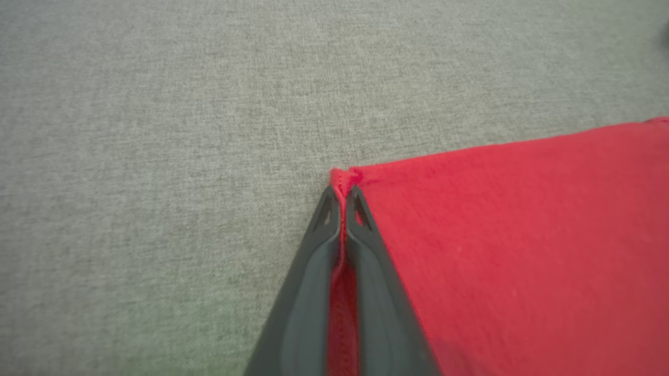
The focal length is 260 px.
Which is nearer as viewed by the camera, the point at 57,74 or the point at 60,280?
the point at 60,280

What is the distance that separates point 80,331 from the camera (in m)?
0.077

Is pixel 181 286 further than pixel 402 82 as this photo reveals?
No

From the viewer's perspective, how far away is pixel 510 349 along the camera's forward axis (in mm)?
81

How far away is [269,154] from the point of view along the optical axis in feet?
0.331

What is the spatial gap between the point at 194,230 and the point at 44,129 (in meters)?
0.082

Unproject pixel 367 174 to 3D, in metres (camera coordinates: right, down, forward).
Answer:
(0.013, -0.002, 0.101)

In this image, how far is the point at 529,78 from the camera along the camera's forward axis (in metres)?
0.126

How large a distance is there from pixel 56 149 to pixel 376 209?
0.129 m

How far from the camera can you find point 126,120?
104 mm

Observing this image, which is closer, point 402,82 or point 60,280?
point 60,280

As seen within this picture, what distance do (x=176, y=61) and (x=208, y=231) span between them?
8.3 centimetres

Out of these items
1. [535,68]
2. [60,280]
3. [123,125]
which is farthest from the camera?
[535,68]

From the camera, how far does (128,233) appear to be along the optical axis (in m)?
0.088

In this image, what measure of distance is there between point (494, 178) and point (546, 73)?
2.92 inches

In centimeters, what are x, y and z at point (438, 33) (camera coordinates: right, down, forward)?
(5.6, -7.8, 13.4)

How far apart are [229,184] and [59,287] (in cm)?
6.4

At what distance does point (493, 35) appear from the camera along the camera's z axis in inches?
5.40

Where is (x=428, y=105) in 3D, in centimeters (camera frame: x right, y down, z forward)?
(4.3, -3.3, 11.4)

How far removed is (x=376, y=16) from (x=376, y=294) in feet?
0.450

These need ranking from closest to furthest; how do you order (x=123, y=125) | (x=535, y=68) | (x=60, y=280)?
(x=60, y=280) → (x=123, y=125) → (x=535, y=68)

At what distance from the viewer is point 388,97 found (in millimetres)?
115

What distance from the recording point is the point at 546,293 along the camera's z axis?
88 mm
